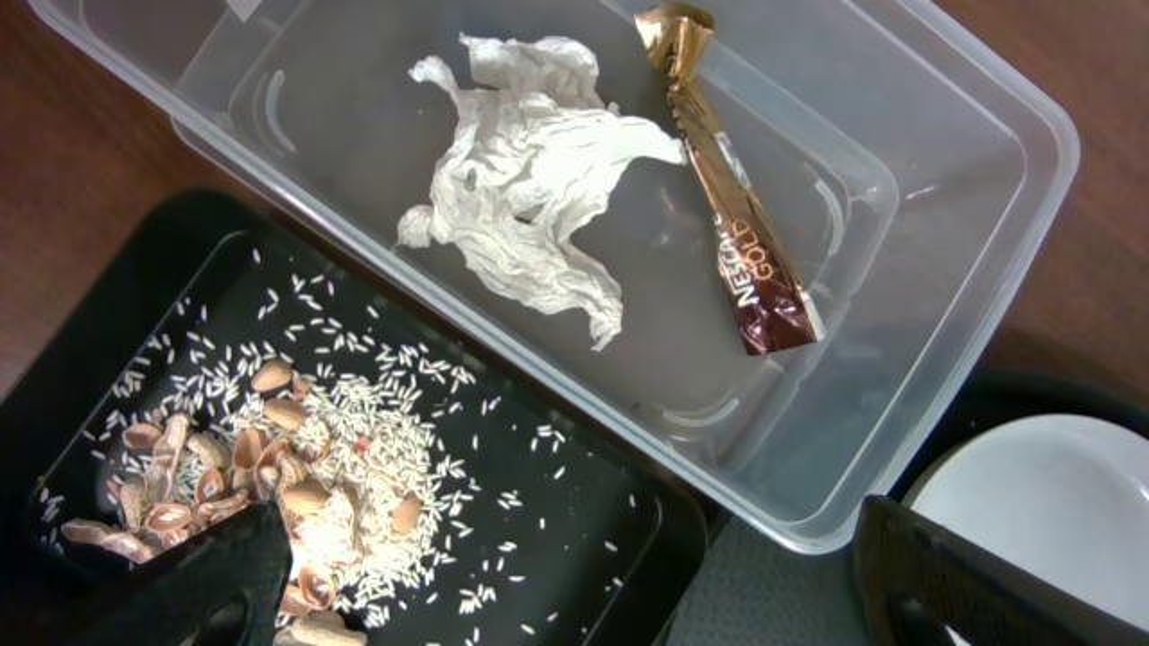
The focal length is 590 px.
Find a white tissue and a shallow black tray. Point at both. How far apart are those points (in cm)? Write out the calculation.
White tissue: at (544, 149), depth ≈ 24.2 cm
Shallow black tray: at (185, 262), depth ≈ 26.4 cm
Difference in the image plane ≈ 17.1 cm
Depth difference = 26.4 - 24.2 = 2.2 cm
Distance = √(difference in the image plane² + depth difference²) = √(17.1² + 2.2²) = 17.2 cm
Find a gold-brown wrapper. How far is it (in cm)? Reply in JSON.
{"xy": [776, 314], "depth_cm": 27.1}
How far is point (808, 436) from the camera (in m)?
0.245
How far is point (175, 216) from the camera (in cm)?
26.0
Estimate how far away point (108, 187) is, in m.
0.265
